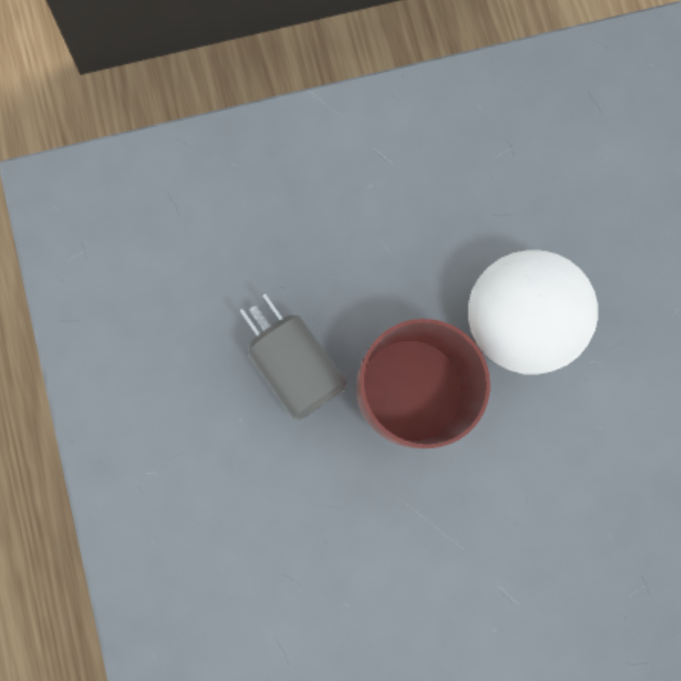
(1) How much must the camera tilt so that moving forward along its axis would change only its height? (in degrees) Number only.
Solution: 10
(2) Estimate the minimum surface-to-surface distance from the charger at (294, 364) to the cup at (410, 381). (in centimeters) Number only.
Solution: 0.5
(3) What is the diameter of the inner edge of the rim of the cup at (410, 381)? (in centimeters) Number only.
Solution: 5.3
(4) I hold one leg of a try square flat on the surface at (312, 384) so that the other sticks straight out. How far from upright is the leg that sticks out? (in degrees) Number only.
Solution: 0
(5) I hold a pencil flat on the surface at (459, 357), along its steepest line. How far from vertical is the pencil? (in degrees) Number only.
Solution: 6
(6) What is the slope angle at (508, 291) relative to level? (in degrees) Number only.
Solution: 38
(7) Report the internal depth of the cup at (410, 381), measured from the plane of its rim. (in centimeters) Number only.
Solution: 3.7
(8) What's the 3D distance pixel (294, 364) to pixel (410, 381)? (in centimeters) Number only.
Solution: 6.3
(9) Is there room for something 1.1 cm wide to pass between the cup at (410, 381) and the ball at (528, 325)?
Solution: No.
